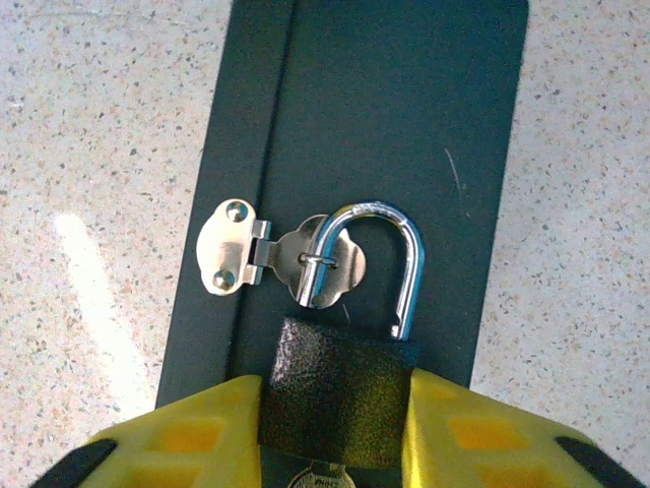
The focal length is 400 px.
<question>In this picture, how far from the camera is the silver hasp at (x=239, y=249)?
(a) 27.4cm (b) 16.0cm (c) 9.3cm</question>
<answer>c</answer>
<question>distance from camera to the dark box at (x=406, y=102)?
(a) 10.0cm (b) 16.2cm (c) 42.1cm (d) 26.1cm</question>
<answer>a</answer>
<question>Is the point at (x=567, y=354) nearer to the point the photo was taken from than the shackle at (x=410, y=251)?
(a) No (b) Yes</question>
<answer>a</answer>
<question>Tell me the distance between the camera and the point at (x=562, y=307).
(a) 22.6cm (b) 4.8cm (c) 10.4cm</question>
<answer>a</answer>
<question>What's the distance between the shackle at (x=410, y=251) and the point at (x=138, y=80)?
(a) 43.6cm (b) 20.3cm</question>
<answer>b</answer>
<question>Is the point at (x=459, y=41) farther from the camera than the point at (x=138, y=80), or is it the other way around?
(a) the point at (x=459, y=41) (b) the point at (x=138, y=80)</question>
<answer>b</answer>
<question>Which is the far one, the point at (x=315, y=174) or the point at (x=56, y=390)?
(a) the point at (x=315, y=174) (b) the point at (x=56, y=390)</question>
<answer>b</answer>
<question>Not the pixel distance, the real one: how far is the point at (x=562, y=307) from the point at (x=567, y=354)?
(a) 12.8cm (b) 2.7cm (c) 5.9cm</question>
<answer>b</answer>
